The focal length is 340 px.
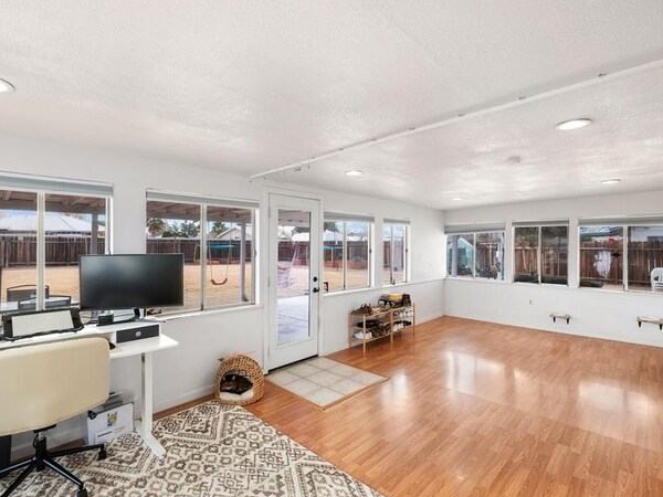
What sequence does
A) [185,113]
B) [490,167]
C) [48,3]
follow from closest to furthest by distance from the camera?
[48,3] < [185,113] < [490,167]

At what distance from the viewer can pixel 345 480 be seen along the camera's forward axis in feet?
7.20

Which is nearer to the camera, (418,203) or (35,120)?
(35,120)

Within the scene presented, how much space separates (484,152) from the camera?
2.88 m

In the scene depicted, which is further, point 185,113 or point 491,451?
point 491,451

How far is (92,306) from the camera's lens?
2613mm

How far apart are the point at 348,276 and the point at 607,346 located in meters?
4.08

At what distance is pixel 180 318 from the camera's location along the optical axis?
3308mm

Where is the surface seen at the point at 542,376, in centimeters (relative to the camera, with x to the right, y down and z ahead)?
(250, 151, 396)

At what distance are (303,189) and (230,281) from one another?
1478mm

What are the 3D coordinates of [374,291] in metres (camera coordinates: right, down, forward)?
(0.70, 0.70, 5.56)

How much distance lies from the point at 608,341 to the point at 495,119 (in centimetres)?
516

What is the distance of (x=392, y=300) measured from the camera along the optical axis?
5471mm

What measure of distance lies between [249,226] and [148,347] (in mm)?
1790

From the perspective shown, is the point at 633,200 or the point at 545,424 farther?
the point at 633,200

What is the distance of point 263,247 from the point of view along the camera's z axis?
3988mm

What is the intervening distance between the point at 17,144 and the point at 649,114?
4268mm

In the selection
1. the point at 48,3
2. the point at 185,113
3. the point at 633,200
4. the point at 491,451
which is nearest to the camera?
the point at 48,3

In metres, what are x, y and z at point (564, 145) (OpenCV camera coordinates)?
(1.84, -0.81, 2.66)

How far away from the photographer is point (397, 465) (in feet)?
7.75

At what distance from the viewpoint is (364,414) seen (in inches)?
121

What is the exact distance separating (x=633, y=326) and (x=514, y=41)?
593 centimetres

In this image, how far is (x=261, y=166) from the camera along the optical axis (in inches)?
133
